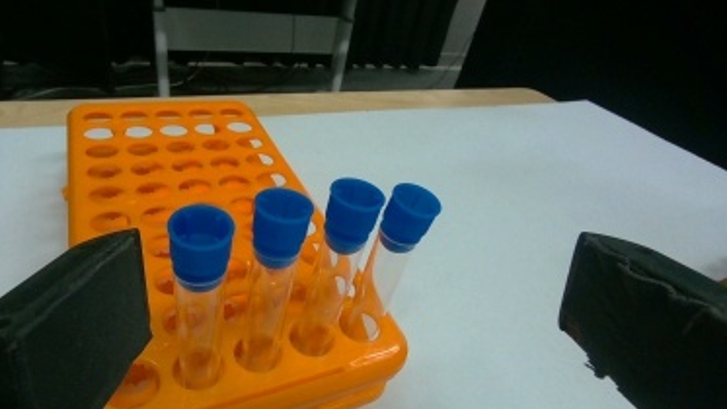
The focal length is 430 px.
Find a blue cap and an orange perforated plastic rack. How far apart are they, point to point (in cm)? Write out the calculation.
Blue cap: at (199, 224), depth ~ 10.9 cm
Orange perforated plastic rack: at (162, 156), depth ~ 25.3 cm
Gap in the image plane ~ 7.5 cm
Depth gap = 25.3 - 10.9 = 14.4 cm
Straight-line distance = sqrt(gap in the image plane**2 + depth gap**2) = sqrt(7.5**2 + 14.4**2) = 16.2 cm
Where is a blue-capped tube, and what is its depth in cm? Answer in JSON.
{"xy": [355, 199], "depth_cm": 12.8}
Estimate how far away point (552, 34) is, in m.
1.180
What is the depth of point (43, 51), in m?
1.561
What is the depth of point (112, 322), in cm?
7.3
